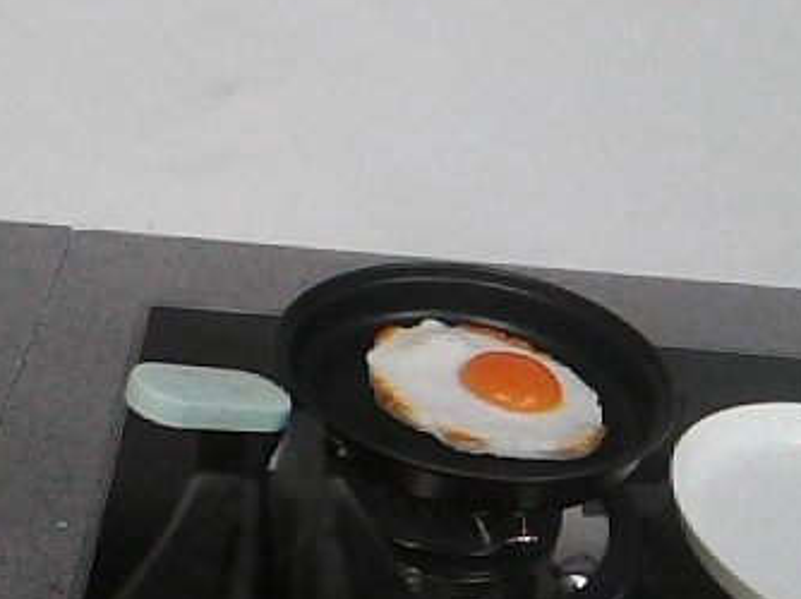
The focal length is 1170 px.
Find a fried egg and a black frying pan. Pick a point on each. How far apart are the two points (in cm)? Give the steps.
Fried egg: pixel (473, 386), depth ≈ 48.8 cm
Black frying pan: pixel (334, 319), depth ≈ 53.3 cm
Gap across the image ≈ 6.2 cm
Depth gap = 53.3 - 48.8 = 4.5 cm
Total distance = sqrt(gap across the image^2 + depth gap^2) = sqrt(6.2^2 + 4.5^2) = 7.7 cm
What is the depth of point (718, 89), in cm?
71.5
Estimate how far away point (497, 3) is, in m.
0.691
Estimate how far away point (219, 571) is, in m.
0.099
